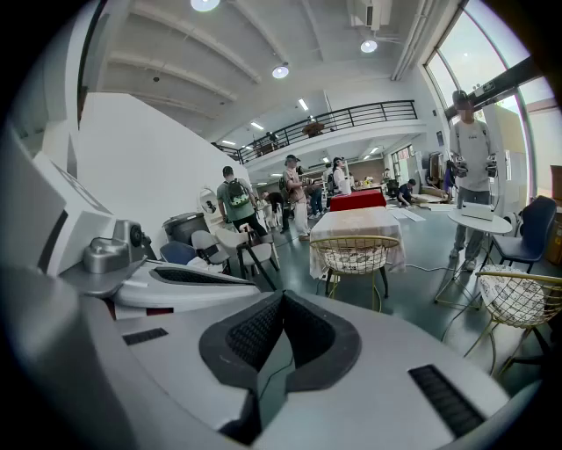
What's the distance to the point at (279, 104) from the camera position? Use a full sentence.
Measured from the camera, the point at (279, 104) is 12.8 ft away.

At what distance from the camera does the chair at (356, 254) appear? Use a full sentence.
The z-distance from the camera to the chair at (356, 254) is 2.8 ft.

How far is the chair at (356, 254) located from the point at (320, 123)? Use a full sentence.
From the chair at (356, 254) to the point at (320, 123) it is 17.3 ft.

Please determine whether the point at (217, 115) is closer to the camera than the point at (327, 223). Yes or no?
No.

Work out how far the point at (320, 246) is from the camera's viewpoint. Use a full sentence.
From the lens, the point at (320, 246) is about 3.2 ft away.

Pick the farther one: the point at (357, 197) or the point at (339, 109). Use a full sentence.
Comparing the point at (357, 197) with the point at (339, 109), the object at greater depth is the point at (339, 109).

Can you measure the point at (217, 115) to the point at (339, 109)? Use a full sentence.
Going straight from the point at (217, 115) to the point at (339, 109) covers 14.8 ft.

